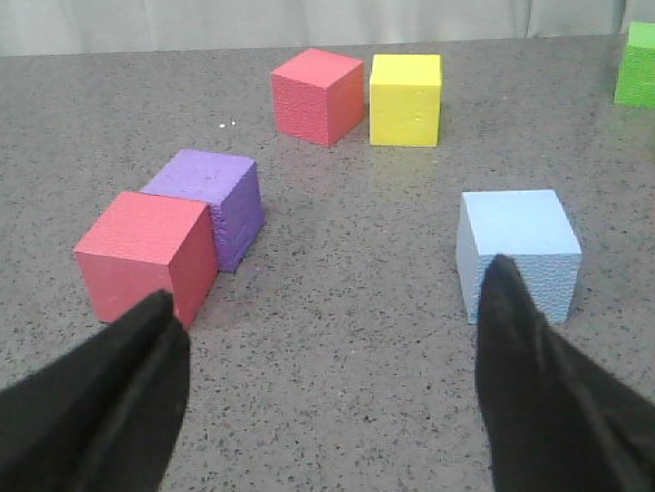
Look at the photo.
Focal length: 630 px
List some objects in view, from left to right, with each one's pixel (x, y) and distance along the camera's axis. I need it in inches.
- red cube: [143, 244]; 14.8 in
- purple cube: [228, 183]; 16.9 in
- red cube: [318, 95]; 21.5 in
- yellow cube: [405, 90]; 21.2 in
- light blue cube: [532, 227]; 15.0 in

